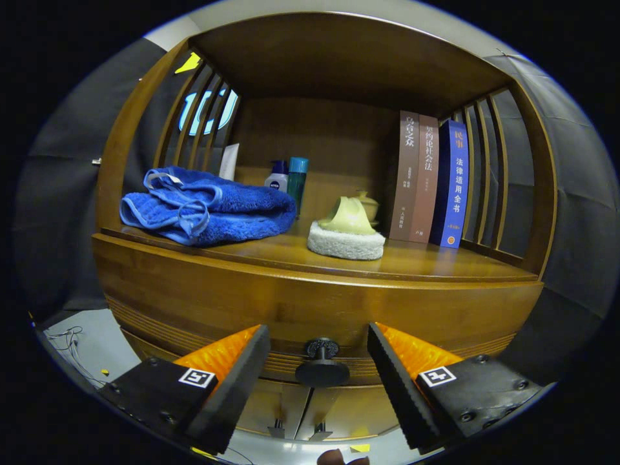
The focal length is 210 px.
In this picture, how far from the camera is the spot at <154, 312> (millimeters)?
Approximately 144 millimeters
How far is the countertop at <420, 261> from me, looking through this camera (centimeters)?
Approximately 18.9 centimeters
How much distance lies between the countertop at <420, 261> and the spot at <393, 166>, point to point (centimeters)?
Approximately 25.2 centimeters
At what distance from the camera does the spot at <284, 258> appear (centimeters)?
Approximately 16.0 centimeters
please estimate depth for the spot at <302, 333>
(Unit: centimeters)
Approximately 13.7 centimeters
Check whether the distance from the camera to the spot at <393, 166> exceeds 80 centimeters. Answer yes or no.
No
